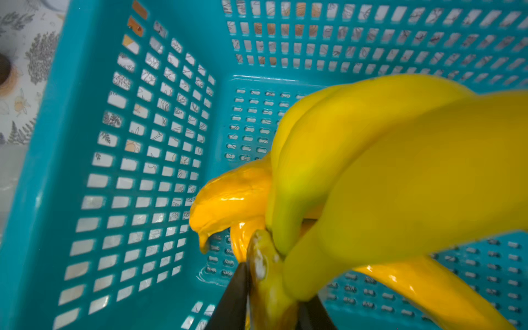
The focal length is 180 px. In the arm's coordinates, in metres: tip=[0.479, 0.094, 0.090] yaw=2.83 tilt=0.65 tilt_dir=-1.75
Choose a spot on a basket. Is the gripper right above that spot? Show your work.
Basket: pixel (71, 86)
Where the gripper would land: (267, 271)
Gap right in the image ≈ -0.090 m
Gap up in the image ≈ 0.083 m
Image right, in the arm's axes = (cos(yaw), sin(yaw)) = (cos(2.83), sin(2.83)) = (-0.952, 0.307)
Image up, in the arm's axes = (-sin(yaw), cos(yaw)) = (-0.307, -0.952)
Move = gap right × image right + gap up × image up = -0.090 × (-0.952, 0.307) + 0.083 × (-0.307, -0.952) = (0.060, -0.107) m
Target = tip + move = (0.479, 0.094) + (0.060, -0.107) = (0.539, -0.013) m
Length of the move = √(0.060² + (-0.107)²) = 0.123 m
Lined up (within 0.02 m)? 0.123 ≥ 0.02, so no
